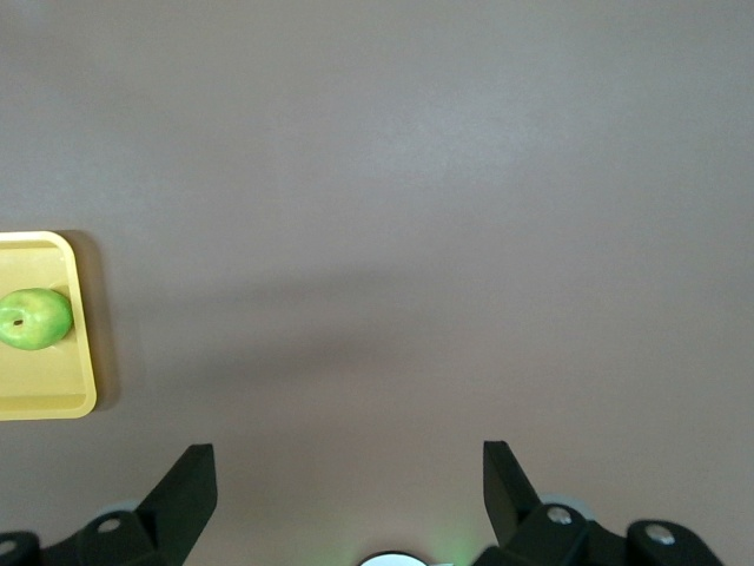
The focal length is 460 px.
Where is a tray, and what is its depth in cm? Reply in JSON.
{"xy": [45, 383], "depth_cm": 65.7}
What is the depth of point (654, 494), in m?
0.679
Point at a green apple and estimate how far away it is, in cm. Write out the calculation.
Position in the image: (35, 315)
Endpoints: (36, 288), (36, 349)
Span in the image = 349 - 288 = 61 px
Actual span ~ 8.0 cm
Depth = focal length * actual span / span in the image = 460 * 8.0 / 61 = 60.3 cm
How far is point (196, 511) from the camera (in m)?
0.133
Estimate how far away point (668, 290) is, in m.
0.620
